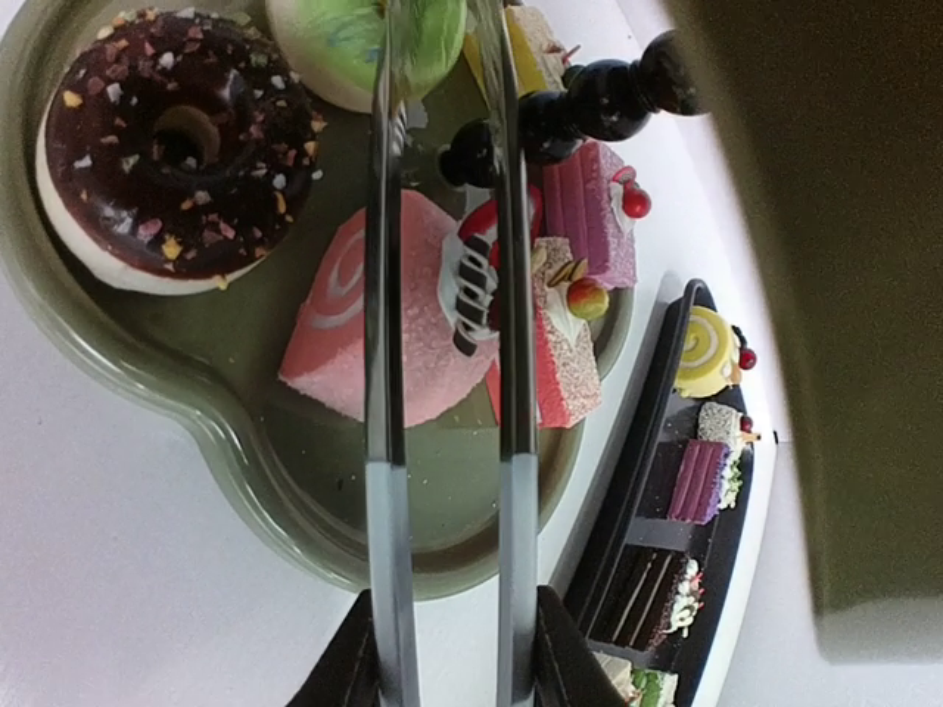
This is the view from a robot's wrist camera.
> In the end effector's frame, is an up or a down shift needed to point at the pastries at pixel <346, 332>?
up
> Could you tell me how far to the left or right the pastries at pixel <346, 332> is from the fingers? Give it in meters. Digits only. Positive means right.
-0.026
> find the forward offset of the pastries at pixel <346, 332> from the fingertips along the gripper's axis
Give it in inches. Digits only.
1.9
